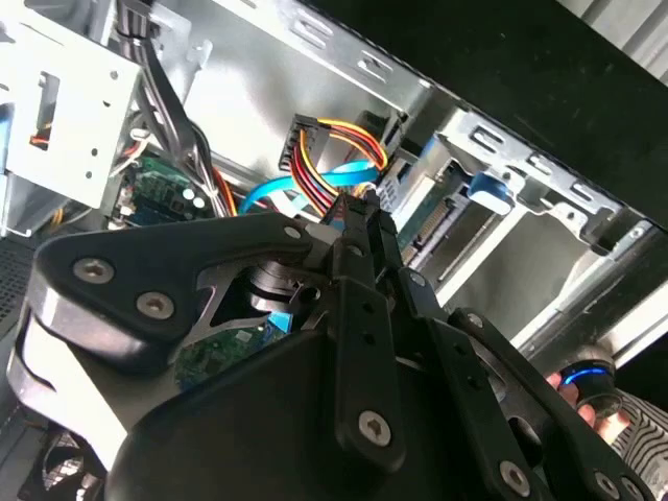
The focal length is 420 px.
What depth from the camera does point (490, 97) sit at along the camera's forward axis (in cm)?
13.0

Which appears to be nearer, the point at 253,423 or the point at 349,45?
the point at 253,423

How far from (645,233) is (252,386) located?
0.562 ft

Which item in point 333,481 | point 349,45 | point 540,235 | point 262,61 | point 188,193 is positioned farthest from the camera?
point 188,193

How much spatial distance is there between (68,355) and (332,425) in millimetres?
44

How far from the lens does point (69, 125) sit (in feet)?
0.475

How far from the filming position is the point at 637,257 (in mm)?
167

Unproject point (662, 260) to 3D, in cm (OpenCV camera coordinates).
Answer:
(13.3, 0.5, 16.4)

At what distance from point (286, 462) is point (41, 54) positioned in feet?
0.485

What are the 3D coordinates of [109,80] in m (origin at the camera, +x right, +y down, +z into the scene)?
(-0.075, -0.056, 0.137)

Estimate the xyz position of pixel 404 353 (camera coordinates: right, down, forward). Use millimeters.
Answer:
(18, 27, 106)

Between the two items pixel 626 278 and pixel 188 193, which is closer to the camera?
pixel 626 278

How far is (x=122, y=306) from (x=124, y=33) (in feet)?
0.428

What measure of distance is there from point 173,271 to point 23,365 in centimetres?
3.1

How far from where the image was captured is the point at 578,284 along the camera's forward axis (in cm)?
17.9

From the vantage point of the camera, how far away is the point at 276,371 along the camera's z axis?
0.074 metres

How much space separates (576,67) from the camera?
12.6cm

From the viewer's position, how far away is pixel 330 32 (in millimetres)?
123

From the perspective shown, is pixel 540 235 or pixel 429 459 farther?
pixel 540 235

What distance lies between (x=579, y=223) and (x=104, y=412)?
0.181m

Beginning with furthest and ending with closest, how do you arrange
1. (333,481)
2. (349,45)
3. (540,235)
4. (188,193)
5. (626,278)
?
(188,193), (540,235), (626,278), (349,45), (333,481)

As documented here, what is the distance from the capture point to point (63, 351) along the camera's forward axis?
0.067m

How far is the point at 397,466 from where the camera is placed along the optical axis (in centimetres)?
6.0
